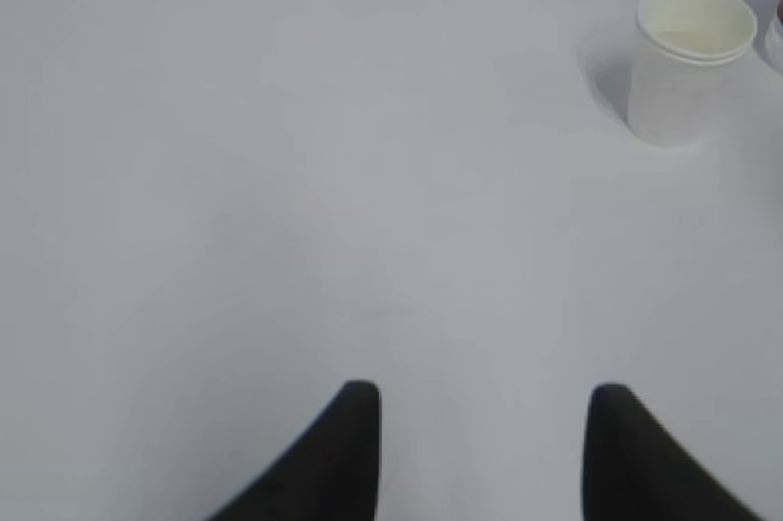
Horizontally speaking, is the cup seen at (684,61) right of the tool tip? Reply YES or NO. YES
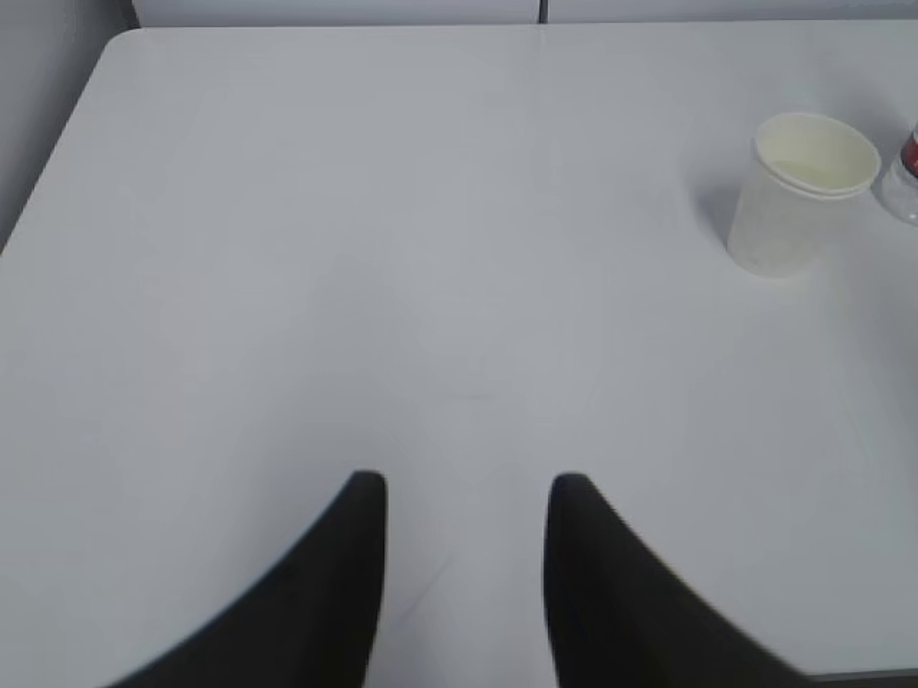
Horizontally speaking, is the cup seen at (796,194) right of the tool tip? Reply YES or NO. YES
